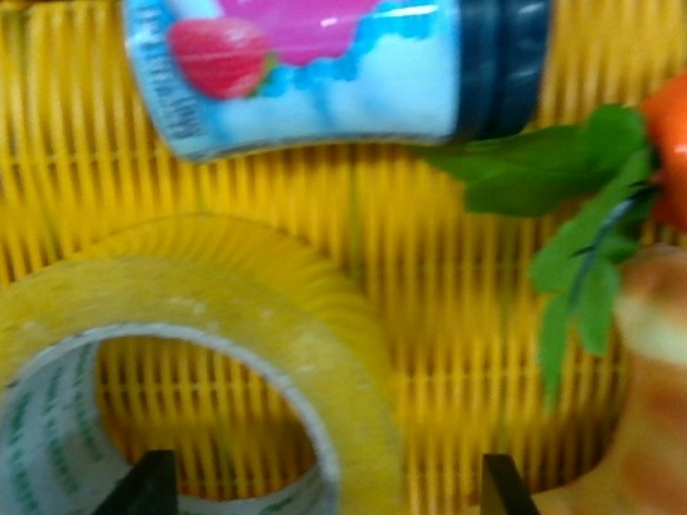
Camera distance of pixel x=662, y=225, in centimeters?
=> Roughly 14.9 centimeters from the viewpoint.
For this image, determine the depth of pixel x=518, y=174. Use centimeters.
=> It's 14.3 centimeters away.
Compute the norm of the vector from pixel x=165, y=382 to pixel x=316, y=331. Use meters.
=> Around 0.081 meters.
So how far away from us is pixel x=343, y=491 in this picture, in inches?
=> I'd estimate 5.1 inches.
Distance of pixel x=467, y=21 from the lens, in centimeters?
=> About 10.4 centimeters from the camera.
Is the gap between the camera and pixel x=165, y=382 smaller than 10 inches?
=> Yes
